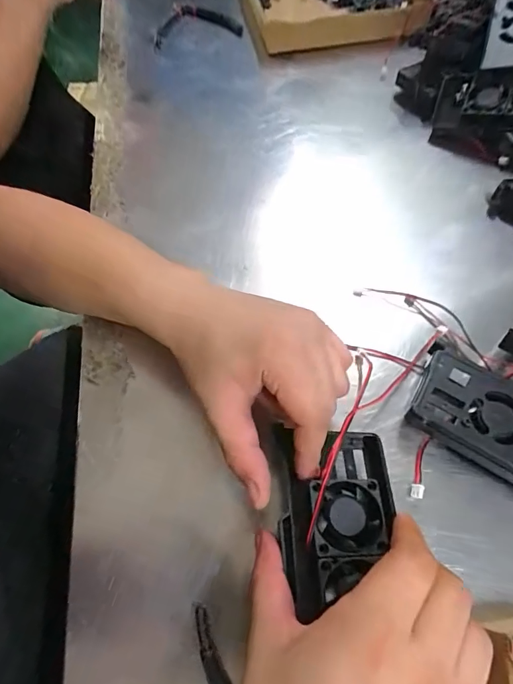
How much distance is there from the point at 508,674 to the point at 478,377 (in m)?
0.17

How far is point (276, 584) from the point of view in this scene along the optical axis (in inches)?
7.89

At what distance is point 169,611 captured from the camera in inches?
16.03

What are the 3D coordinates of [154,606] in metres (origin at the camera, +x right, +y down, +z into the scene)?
(-0.110, 0.285, 0.410)

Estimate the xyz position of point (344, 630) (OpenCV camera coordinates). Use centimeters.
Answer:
(3.6, 12.0, 16.1)

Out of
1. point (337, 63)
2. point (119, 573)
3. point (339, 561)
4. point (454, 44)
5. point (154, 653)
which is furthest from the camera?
point (337, 63)

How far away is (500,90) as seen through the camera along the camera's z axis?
438 mm

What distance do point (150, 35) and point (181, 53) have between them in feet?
0.27

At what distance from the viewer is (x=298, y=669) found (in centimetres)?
16.0

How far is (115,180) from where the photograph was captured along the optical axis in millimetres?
447

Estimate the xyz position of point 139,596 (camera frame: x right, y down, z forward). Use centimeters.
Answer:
(-12.7, 27.8, 41.4)

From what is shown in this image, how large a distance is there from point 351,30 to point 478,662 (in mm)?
680

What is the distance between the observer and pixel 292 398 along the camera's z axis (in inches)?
8.46

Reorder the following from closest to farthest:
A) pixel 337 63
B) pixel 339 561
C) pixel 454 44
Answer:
pixel 339 561
pixel 454 44
pixel 337 63

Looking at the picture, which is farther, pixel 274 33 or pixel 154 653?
pixel 274 33

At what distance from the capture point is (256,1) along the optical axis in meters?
0.63

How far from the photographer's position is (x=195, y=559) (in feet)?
1.43

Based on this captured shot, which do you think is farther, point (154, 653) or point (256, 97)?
point (256, 97)

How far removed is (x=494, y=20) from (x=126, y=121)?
0.43 metres

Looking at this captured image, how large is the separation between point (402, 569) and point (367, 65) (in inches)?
24.51

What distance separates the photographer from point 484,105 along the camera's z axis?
445 millimetres

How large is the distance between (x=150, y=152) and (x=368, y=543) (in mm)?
457

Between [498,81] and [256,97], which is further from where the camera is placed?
[256,97]
